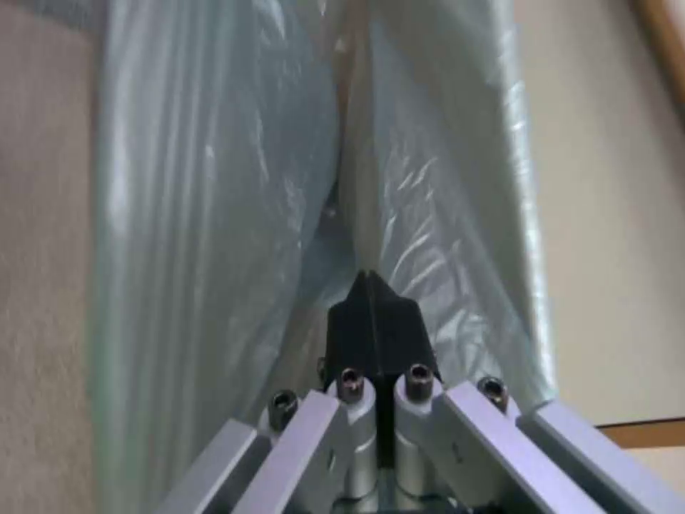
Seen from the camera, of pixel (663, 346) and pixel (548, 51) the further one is pixel (548, 51).
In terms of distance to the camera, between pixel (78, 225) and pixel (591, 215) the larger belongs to pixel (78, 225).
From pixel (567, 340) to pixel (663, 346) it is 66 millimeters.
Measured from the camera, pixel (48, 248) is 346 millimeters away.
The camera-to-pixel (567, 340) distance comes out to 312 millimeters.
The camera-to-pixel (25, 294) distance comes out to 328 millimeters.
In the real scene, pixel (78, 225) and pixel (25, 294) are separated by 67 millimeters, point to point.
